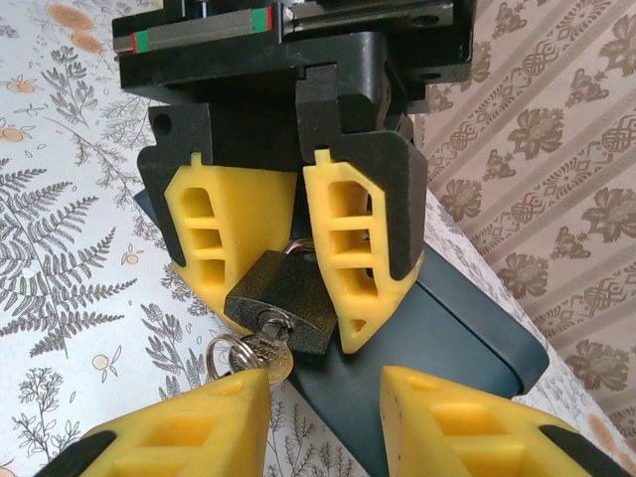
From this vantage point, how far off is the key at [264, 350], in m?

0.113 metres

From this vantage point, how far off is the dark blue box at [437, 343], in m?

0.134 metres

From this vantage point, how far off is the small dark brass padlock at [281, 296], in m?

0.111 metres

